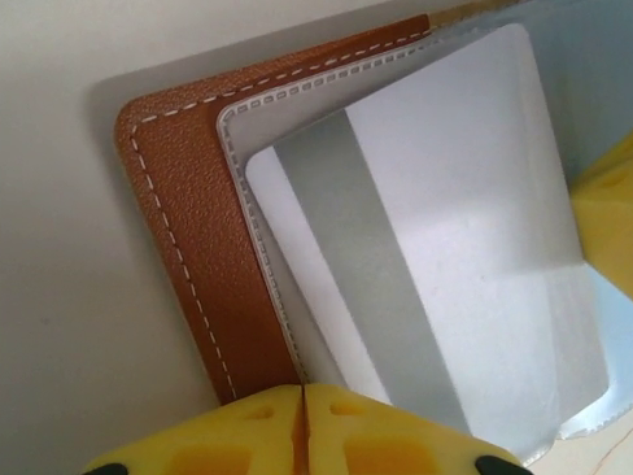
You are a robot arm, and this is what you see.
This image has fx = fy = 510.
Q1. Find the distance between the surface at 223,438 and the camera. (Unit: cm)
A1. 7.1 cm from the camera.

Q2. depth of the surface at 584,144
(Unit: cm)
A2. It's roughly 11.2 cm from the lens.

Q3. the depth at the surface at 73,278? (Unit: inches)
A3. 3.0 in.

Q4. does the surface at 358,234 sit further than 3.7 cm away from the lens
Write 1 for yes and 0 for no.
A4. 1

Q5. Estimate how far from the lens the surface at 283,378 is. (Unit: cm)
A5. 9.0 cm from the camera.

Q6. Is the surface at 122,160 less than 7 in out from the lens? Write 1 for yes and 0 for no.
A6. 1

